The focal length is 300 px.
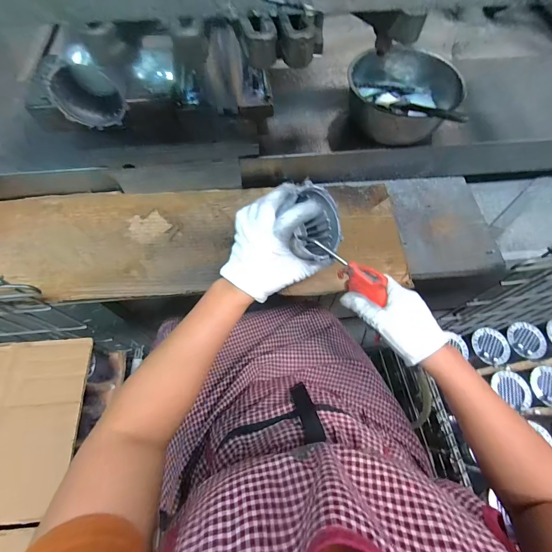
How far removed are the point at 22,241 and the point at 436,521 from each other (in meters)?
0.667

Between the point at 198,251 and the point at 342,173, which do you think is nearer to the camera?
the point at 198,251

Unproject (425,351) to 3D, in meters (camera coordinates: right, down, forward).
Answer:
(0.174, 0.088, 0.356)

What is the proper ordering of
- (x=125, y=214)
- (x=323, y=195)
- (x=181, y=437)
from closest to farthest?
1. (x=323, y=195)
2. (x=181, y=437)
3. (x=125, y=214)

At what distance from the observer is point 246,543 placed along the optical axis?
20.7cm

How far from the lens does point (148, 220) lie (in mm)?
529

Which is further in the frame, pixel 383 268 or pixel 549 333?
pixel 549 333

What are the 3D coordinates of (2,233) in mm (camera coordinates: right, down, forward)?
(-471, -73, 526)

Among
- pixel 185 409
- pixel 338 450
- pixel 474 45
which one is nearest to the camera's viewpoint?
pixel 338 450

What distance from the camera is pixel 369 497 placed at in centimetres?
23.9

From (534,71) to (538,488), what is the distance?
2.462 feet

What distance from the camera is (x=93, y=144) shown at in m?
0.526

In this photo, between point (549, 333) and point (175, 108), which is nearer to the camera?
point (175, 108)

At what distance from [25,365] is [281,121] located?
664 mm

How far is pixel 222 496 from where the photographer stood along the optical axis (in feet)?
0.807

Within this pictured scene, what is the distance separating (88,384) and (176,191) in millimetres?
395

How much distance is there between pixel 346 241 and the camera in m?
0.517

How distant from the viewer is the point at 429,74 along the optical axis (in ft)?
1.754

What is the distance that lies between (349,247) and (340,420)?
264mm

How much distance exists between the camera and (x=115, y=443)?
0.922ft

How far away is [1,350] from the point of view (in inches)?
22.22

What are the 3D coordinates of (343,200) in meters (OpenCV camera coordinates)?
(0.123, -0.136, 0.549)

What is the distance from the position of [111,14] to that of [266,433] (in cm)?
49.2
